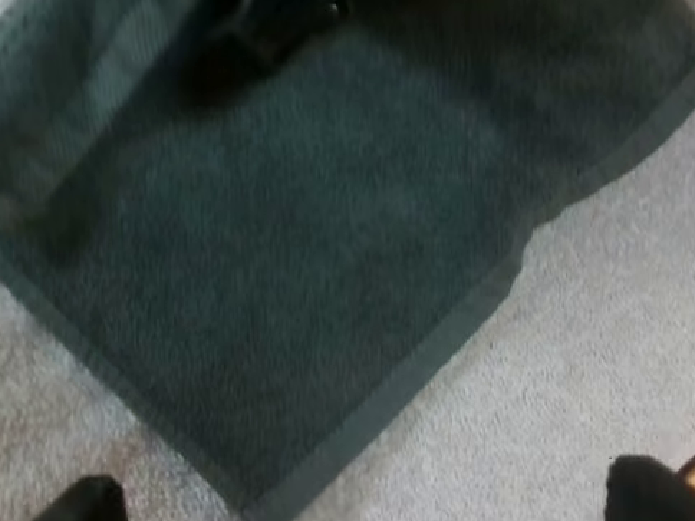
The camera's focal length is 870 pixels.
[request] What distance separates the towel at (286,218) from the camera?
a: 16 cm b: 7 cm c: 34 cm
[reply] c
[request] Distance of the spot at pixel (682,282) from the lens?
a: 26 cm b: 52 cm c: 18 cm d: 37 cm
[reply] d
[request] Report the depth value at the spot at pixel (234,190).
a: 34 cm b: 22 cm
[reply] a
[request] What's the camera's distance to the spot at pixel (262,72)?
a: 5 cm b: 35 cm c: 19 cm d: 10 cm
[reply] b
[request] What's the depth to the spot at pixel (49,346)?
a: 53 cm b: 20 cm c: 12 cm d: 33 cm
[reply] d
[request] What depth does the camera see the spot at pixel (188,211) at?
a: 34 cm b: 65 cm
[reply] a
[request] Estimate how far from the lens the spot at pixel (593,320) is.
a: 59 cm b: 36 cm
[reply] b
